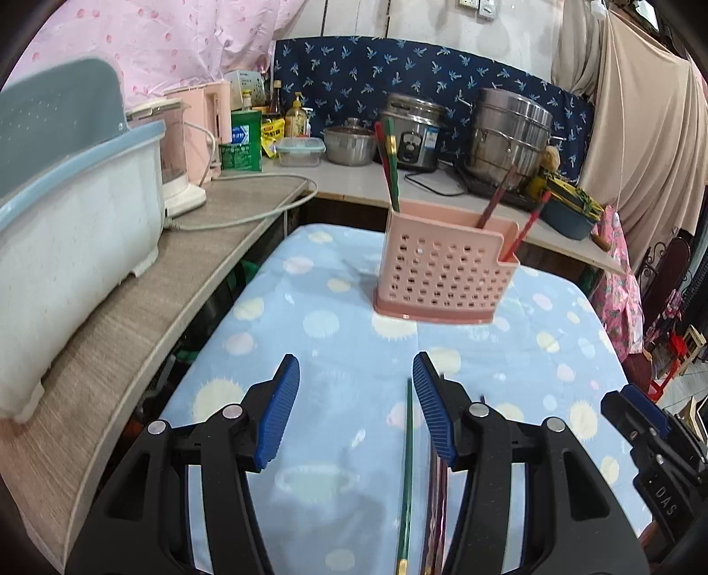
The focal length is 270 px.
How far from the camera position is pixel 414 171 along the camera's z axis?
2.777 ft

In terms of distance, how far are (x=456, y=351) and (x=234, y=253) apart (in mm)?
320

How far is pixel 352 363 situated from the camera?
30.3 cm

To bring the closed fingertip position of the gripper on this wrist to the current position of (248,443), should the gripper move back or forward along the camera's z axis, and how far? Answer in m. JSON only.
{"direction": "back", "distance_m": 0.066}

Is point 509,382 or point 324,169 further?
point 324,169

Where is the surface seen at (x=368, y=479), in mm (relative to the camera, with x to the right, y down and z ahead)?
(12, 174, 201)

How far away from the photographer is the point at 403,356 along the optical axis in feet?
1.035

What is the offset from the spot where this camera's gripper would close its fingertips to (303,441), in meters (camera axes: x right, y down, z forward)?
(-0.049, 0.112, 0.095)

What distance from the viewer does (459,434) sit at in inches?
2.68

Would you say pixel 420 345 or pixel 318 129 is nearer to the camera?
pixel 420 345

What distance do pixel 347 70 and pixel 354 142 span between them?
0.452m

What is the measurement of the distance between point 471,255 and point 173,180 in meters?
0.516

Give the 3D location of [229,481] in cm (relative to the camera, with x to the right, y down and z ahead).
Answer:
(-2.9, 4.6, 4.7)

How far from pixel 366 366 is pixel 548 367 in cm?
26.8

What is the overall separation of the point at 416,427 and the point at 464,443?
208 millimetres

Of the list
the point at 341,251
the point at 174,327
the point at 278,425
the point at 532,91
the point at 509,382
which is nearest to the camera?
the point at 278,425

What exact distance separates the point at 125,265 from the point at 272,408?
0.971 ft

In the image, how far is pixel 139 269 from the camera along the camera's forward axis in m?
0.275

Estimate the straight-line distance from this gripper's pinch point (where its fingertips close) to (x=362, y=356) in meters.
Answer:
0.187

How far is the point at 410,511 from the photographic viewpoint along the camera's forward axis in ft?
0.579

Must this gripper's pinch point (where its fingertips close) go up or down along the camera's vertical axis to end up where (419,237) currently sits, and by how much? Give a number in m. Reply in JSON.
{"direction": "up", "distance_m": 0.090}

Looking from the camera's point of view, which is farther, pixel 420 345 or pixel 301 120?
pixel 301 120

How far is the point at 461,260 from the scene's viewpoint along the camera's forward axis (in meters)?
0.311

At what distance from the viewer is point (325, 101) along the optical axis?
977 mm

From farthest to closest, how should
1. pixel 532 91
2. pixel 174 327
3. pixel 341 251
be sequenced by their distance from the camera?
pixel 532 91 > pixel 341 251 > pixel 174 327

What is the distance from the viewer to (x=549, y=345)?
342mm

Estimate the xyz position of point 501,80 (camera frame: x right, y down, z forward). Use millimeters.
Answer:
(600, -845, 748)
